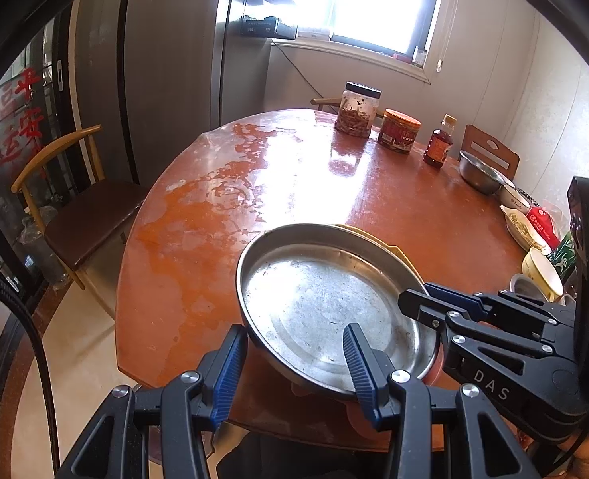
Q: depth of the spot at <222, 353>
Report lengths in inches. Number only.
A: 3.5
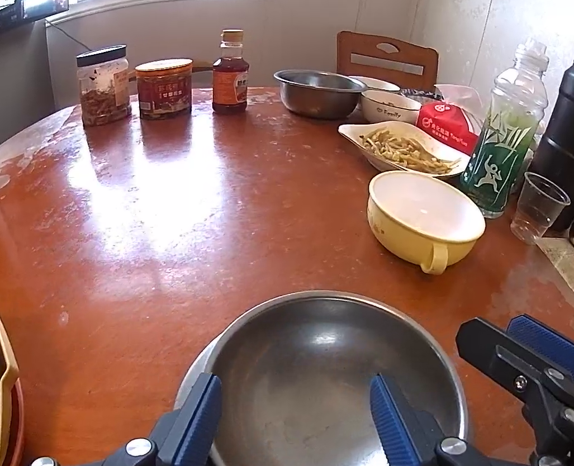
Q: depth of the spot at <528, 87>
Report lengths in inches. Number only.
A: 11.0
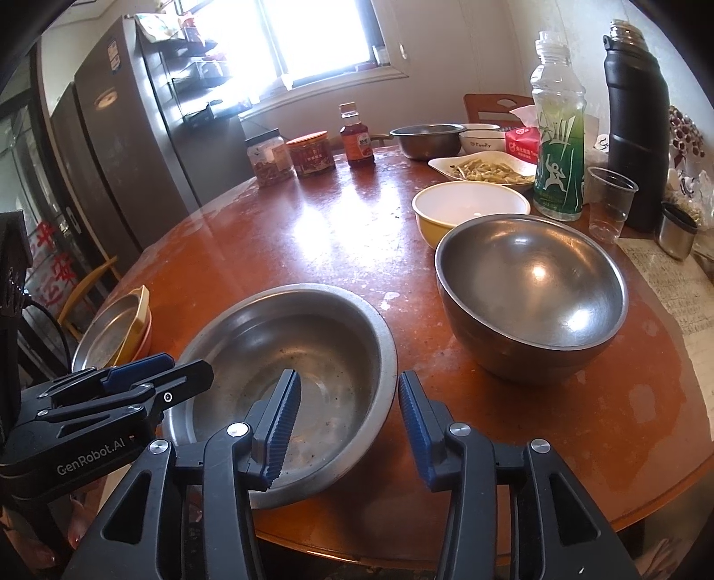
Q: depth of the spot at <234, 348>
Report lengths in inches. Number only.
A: 7.4
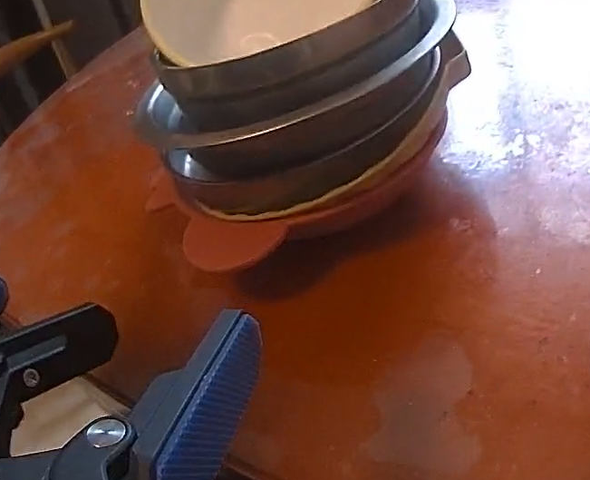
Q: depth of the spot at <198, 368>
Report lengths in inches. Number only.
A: 4.0
